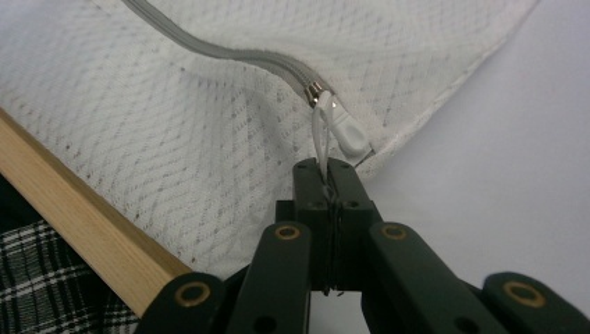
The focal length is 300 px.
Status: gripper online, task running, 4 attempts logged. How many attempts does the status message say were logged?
4 attempts
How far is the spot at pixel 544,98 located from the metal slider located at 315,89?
Estimated: 0.127 metres.
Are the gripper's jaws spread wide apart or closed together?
Closed together
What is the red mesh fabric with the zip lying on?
The mesh fabric is white, not red, and it is lying on a pale, plain surface.
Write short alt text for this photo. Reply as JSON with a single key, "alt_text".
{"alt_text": "A black robot gripper holding a cord attached to the zip of a white mesh fabric item"}
